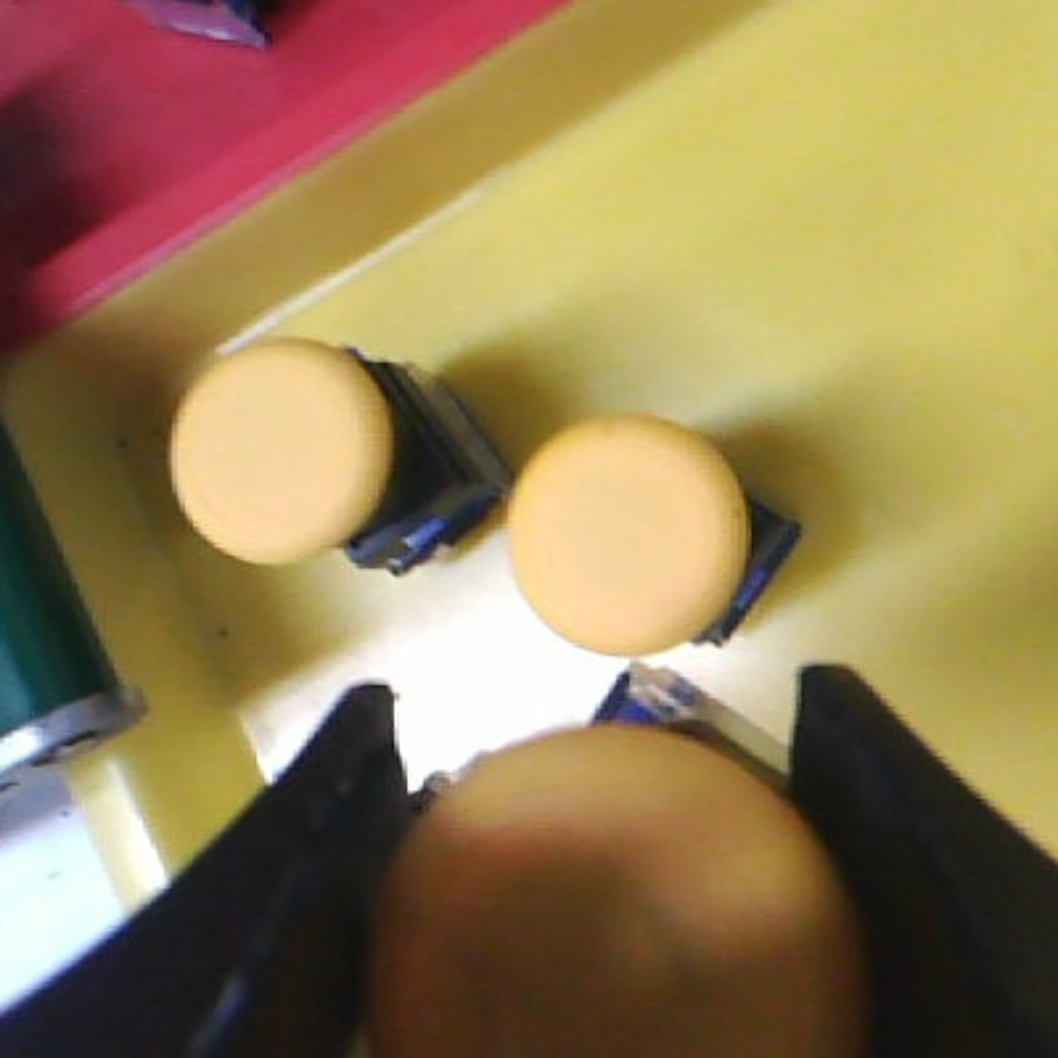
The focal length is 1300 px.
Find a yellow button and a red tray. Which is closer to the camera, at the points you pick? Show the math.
Yellow button: pixel (281, 432), depth: about 21.5 cm
Red tray: pixel (70, 141), depth: about 31.6 cm
Depths: 21.5 < 31.6
Closer to the camera: yellow button
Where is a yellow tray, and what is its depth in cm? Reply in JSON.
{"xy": [993, 175], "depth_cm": 26.8}
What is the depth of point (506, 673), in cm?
27.9
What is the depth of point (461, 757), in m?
0.280
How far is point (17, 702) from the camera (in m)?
0.228
